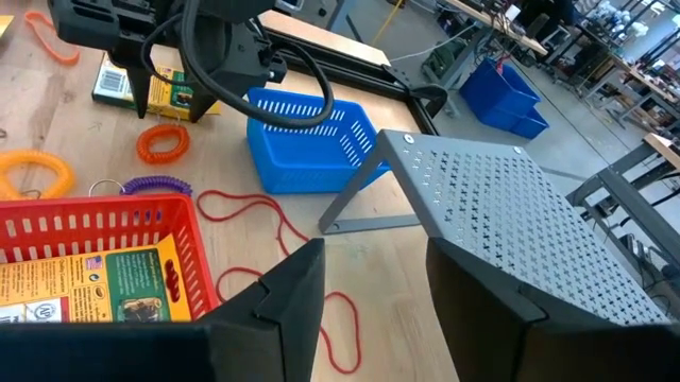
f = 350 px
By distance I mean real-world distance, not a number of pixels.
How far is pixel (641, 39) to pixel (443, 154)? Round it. 539 centimetres
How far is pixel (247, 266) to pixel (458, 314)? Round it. 24 centimetres
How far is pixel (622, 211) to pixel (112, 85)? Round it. 311 centimetres
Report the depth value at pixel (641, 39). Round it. 403 centimetres
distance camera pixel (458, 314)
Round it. 8 centimetres
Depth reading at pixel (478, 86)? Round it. 314 centimetres
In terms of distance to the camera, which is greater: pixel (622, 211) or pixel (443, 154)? Pixel (622, 211)
